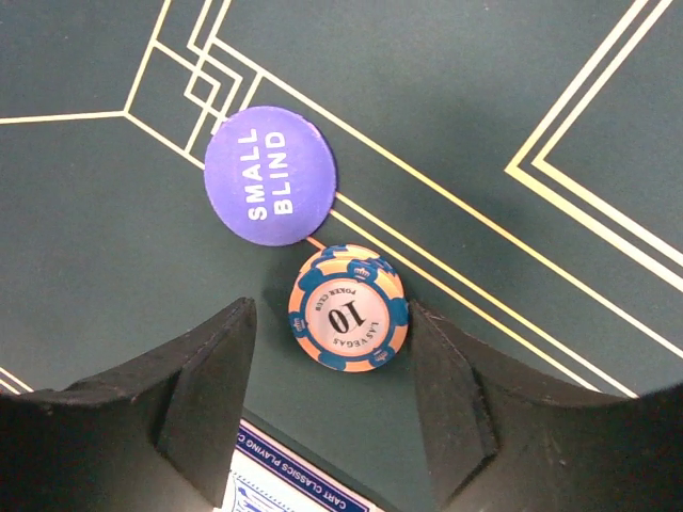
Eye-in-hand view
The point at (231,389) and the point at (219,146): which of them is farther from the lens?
My answer is the point at (219,146).
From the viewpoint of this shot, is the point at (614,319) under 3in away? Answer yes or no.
No
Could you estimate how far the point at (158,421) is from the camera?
The depth is 3in.
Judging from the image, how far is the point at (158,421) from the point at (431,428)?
approx 3in
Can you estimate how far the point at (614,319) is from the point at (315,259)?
Roughly 4in.
